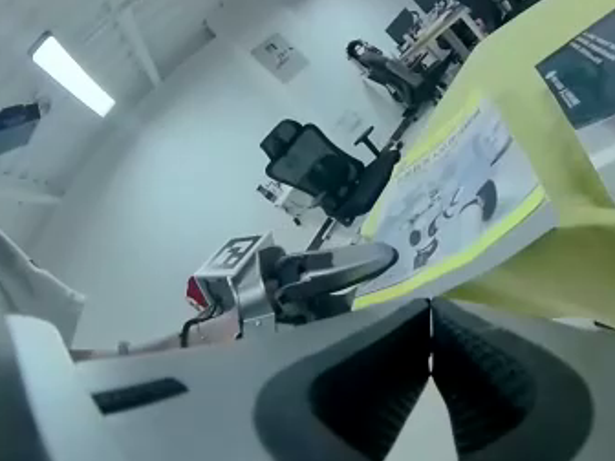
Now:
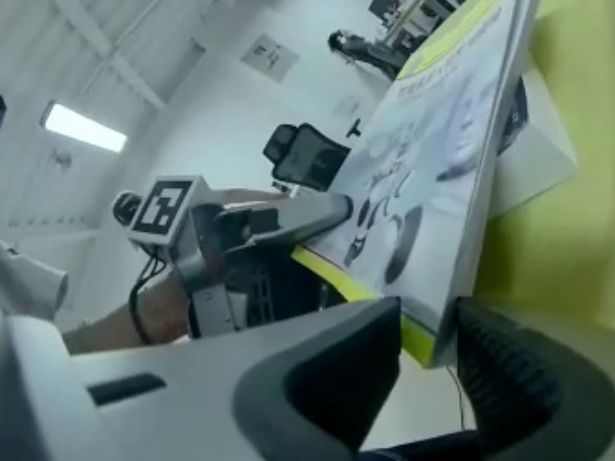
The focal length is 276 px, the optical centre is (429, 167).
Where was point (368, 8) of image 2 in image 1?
[386, 29]
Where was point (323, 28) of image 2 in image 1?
[339, 39]
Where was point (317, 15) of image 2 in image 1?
[334, 27]
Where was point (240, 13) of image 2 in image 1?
[258, 7]
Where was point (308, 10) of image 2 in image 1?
[326, 19]
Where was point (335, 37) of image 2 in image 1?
[354, 46]
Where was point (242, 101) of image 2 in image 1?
[242, 95]
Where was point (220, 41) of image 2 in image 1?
[232, 30]
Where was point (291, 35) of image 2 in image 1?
[305, 40]
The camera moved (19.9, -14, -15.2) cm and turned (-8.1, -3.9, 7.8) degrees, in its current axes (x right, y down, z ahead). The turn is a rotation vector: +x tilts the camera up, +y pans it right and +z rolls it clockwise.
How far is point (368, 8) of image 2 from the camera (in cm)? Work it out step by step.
Match in image 1: (386, 29)
Lens distortion: too large to triangulate
Depth by eye: about 379.3 cm
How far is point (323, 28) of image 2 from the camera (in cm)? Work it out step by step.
Match in image 1: (339, 39)
Lens distortion: too large to triangulate
Depth by eye: about 348.4 cm
